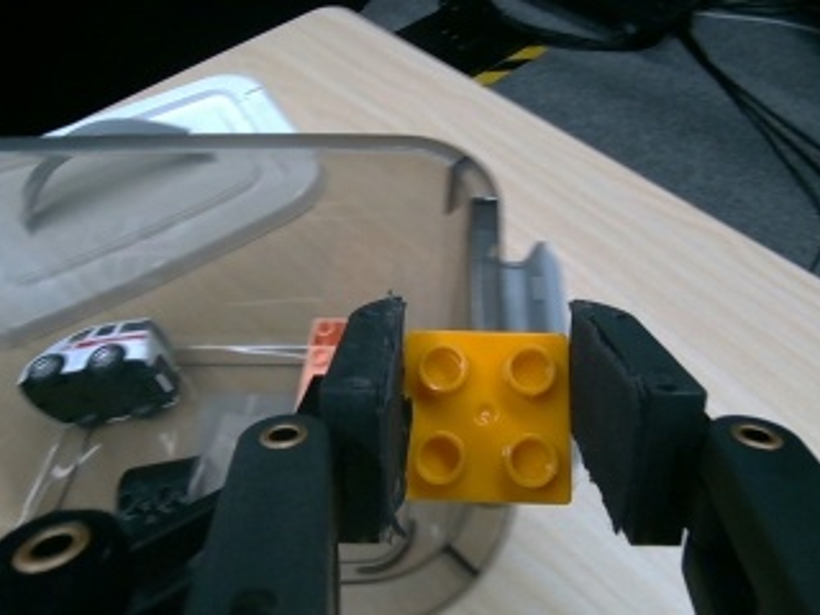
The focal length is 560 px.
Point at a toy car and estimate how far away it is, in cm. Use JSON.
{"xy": [103, 377], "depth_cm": 25.4}
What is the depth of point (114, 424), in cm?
28.5
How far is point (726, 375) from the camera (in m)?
0.30
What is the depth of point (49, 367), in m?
0.25
